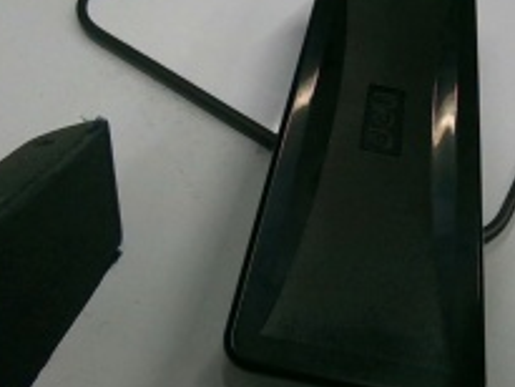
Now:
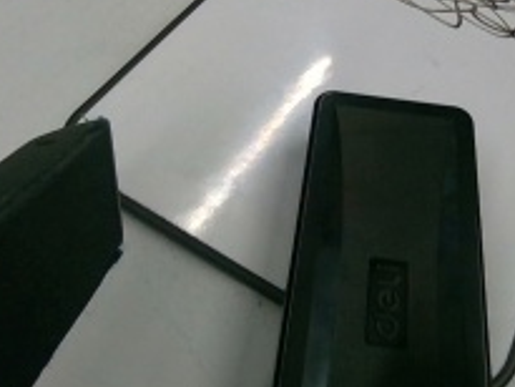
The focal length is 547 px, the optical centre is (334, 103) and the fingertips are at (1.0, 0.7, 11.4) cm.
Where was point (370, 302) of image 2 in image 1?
[366, 119]
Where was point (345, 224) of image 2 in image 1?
[346, 59]
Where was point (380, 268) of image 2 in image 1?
[378, 95]
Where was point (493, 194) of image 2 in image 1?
[491, 76]
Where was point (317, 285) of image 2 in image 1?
[315, 104]
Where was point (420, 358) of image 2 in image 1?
[415, 172]
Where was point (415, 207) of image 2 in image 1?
[415, 51]
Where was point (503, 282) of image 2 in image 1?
[498, 151]
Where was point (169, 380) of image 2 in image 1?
[164, 207]
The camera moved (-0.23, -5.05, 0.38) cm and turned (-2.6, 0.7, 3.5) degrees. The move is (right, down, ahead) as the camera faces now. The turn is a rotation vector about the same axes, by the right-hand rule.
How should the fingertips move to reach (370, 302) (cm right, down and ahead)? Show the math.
Same point in image 1: (366, 119)
Lens distortion: small
With the camera's turn undone = (366, 119) rotated by (2.6, -0.7, -3.5) degrees = (359, 92)
Shift in y = 92 - 302 = -210 px
Pixels from centre = 92 - 103 = -11 px
Depth = (focal length * move down - pixels from centre * move ahead) / shift = (547 * (-5.05) - (-11) * 0.38) / (-210) = (-2762.35 - (-4.18)) / (-210) = -2758.17 / (-210) = 13.1 cm
Right of the camera = (x - centre x) * depth / focal length = (370 - 334) * 13.1 / 547 = 0.9 cm
Down from the camera = (y - centre y) * depth / focal length = (302 - 103) * 13.1 / 547 = 4.8 cm
Offset = (right, down, depth) - fingertips = (0.9, 4.8, 13.1) - (1.0, 0.7, 11.4) = (-0.1, 4.1, 1.7) cm
Between the fingers? no
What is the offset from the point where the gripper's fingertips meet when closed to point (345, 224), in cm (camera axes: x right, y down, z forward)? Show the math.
Same point in image 1: (346, 59)
Lens distortion: small
With the camera's turn undone = (346, 59) rotated by (2.6, -0.7, -3.5) degrees = (336, 33)
Shift in y = 33 - 224 = -191 px
Pixels from centre = 33 - 103 = -70 px
Depth = (focal length * move down - pixels from centre * move ahead) / shift = (547 * (-5.05) - (-70) * 0.38) / (-191) = (-2762.35 - (-26.6)) / (-191) = -2735.75 / (-191) = 14.3 cm
Right of the camera = (x - centre x) * depth / focal length = (345 - 334) * 14.3 / 547 = 0.3 cm
Down from the camera = (y - centre y) * depth / focal length = (224 - 103) * 14.3 / 547 = 3.2 cm
Offset = (right, down, depth) - fingertips = (0.3, 3.2, 14.3) - (1.0, 0.7, 11.4) = (-0.7, 2.5, 2.9) cm
Between the fingers? no
